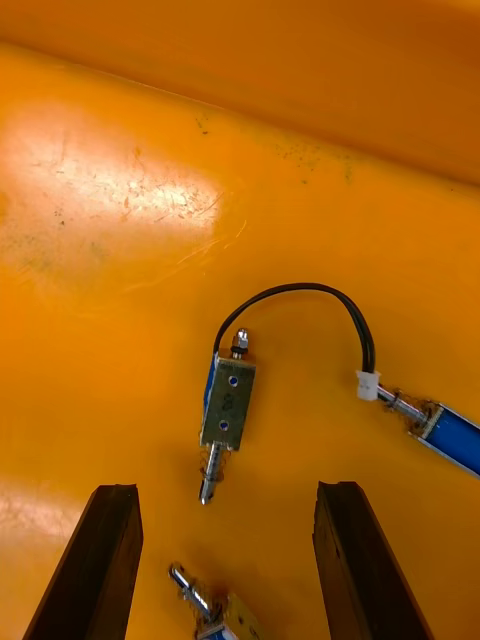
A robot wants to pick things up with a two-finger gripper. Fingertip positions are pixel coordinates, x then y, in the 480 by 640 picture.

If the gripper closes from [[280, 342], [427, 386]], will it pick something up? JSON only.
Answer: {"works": true}

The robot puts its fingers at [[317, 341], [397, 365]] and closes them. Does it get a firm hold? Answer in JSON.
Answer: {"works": true}

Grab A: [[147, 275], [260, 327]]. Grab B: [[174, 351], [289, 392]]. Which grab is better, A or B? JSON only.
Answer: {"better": "B", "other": "misses"}

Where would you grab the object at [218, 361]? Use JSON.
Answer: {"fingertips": [[170, 418], [271, 438]]}

